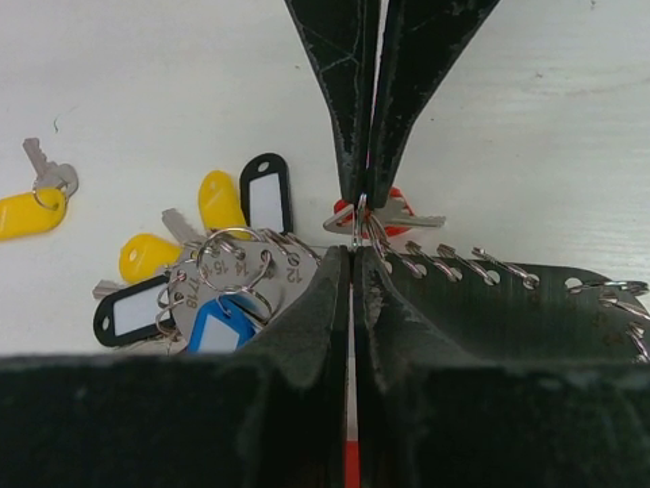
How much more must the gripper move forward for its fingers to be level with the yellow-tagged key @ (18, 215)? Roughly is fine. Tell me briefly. Approximately 3 inches.
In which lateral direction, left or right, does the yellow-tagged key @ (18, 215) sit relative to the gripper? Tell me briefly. From what I can see, left.
